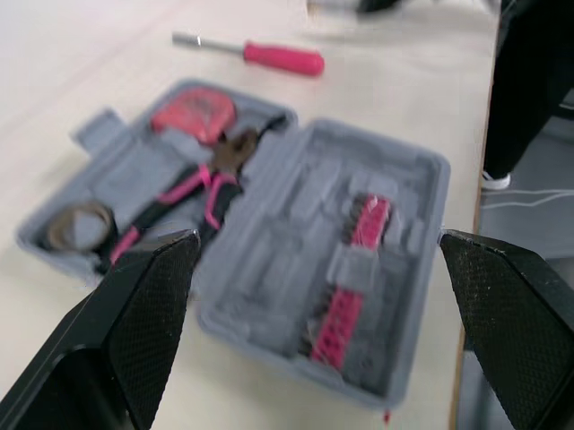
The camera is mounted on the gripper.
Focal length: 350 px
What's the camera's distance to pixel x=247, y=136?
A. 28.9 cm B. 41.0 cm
A. 28.9 cm
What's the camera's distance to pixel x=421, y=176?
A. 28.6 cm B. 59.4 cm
A. 28.6 cm
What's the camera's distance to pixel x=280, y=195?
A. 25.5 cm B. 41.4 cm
A. 25.5 cm
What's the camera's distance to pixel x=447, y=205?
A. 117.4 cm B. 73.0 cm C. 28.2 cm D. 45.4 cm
C. 28.2 cm
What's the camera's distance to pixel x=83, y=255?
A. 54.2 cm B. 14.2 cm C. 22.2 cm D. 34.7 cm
C. 22.2 cm
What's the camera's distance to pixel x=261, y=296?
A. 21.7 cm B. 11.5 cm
A. 21.7 cm
